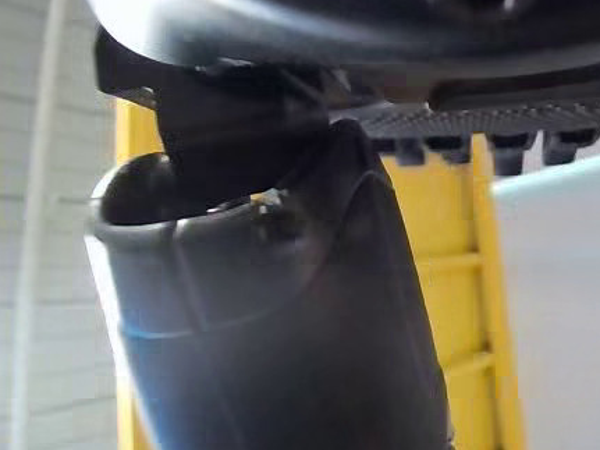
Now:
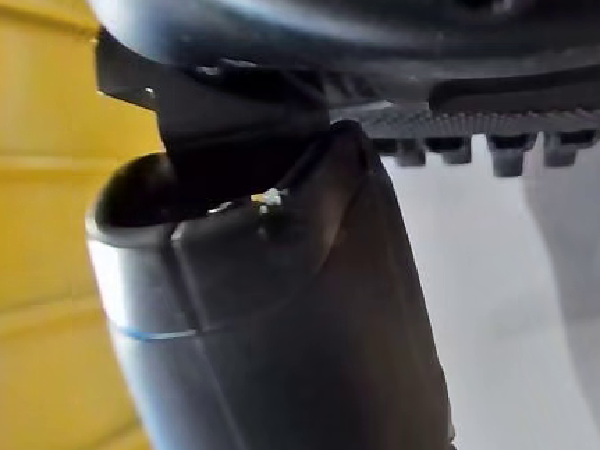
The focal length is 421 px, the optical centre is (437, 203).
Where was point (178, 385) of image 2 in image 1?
on the gripper
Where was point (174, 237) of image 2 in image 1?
on the gripper
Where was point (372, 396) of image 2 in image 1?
on the gripper
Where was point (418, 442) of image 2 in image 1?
on the gripper
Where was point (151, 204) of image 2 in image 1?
on the gripper
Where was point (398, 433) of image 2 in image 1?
on the gripper
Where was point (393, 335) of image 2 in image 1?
on the gripper
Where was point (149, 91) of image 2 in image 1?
on the gripper
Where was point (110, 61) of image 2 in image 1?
on the gripper
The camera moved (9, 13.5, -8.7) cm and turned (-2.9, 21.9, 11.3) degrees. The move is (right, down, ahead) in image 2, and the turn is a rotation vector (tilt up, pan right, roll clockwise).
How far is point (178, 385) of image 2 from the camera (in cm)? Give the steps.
In image 1: it moves with the camera, so can't triangulate
Depth by eye ≈ 5.9 cm
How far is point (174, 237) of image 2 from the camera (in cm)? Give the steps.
In image 1: it moves with the camera, so can't triangulate
Depth by eye ≈ 5.3 cm
